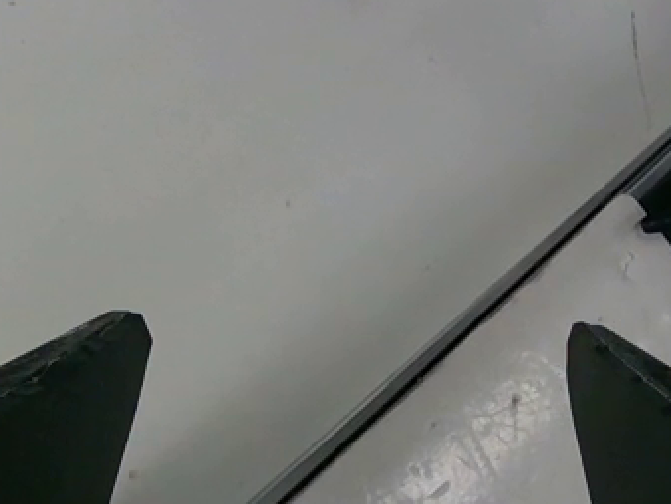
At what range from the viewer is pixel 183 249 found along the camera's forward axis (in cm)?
40.7

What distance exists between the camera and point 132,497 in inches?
14.36

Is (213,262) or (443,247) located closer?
(213,262)

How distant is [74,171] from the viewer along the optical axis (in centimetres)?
40.1

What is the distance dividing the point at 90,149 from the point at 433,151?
0.200m

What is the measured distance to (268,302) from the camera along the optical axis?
0.414 meters

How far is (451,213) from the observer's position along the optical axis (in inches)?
18.49

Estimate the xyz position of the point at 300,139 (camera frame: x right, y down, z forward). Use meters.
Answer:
(-0.019, -0.064, 0.450)

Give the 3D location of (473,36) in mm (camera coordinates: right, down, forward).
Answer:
(93, -145, 517)

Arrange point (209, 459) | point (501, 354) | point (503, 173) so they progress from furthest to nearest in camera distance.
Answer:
1. point (503, 173)
2. point (501, 354)
3. point (209, 459)

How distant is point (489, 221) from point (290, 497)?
0.204m

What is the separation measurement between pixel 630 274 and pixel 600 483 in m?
0.402

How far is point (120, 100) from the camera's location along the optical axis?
0.420m

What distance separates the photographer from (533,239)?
1.592ft

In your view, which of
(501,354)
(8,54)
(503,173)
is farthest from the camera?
(503,173)

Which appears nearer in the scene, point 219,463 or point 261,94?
point 219,463

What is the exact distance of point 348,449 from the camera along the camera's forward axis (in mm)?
401

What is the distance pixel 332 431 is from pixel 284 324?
6.1 cm

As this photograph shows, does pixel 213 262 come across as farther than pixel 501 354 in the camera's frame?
No

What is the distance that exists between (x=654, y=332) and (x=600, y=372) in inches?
15.81

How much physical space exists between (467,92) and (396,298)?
0.153m

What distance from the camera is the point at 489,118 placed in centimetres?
50.2

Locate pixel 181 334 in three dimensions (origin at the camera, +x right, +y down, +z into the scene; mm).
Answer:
(-76, 41, 395)
